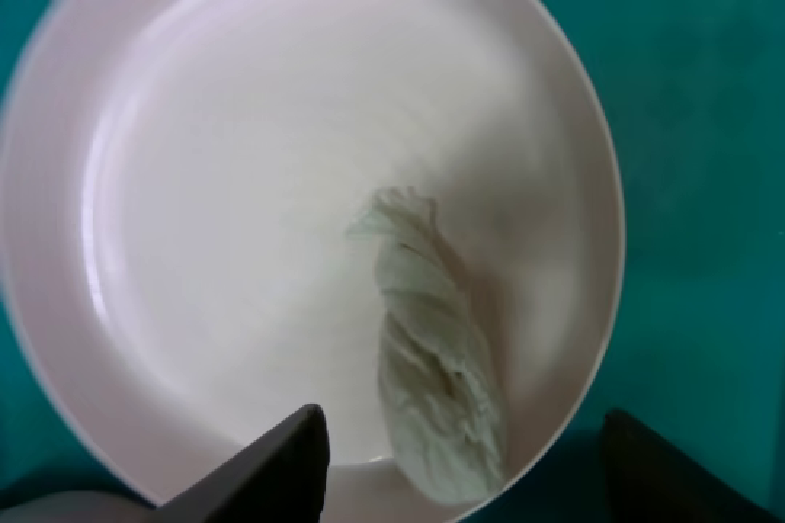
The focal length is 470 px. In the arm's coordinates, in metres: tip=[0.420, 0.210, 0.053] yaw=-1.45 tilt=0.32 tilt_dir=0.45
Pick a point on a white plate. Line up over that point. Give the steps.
White plate: at (218, 118)
Going straight down, the gripper lands at: (472, 380)
Gap right in the image ≈ -0.080 m
Gap up in the image ≈ 0.071 m
Image right, in the arm's axes = (cos(yaw), sin(yaw)) = (cos(-1.45), sin(-1.45)) = (0.121, -0.993)
Image up, in the arm's axes = (-sin(yaw), cos(yaw)) = (0.993, 0.121)
Move = gap right · image right + gap up · image up = -0.080 · (0.121, -0.993) + 0.071 · (0.993, 0.121) = (0.061, 0.088) m
New position = tip + move = (0.420, 0.210) + (0.061, 0.088) = (0.481, 0.298) m
Length of the move = √(0.061² + 0.088²) = 0.107 m
Lined up before the move (within 0.02 m)? 0.107 ≥ 0.02, so no
